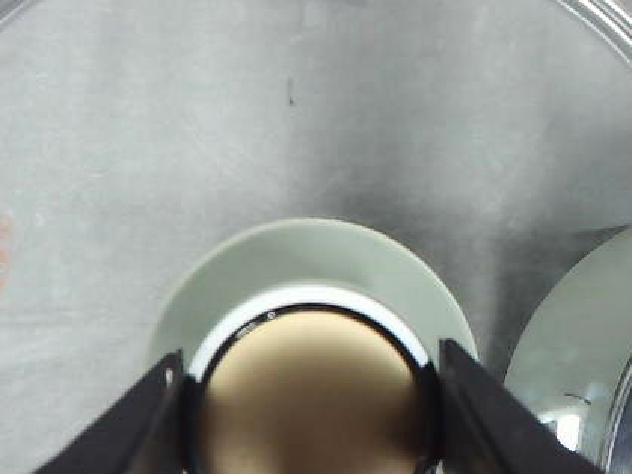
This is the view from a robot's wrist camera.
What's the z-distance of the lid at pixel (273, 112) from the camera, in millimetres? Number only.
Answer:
394
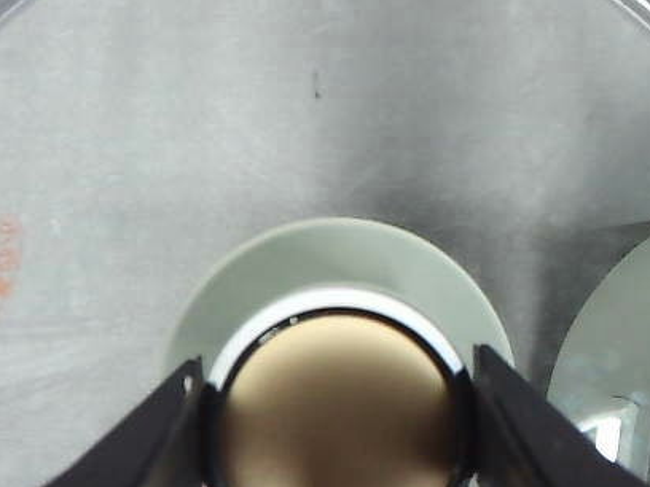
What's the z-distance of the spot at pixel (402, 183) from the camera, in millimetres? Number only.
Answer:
370
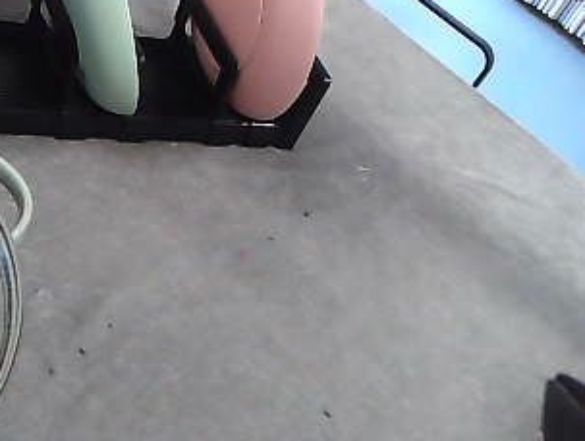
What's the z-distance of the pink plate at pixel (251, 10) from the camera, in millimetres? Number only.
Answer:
657
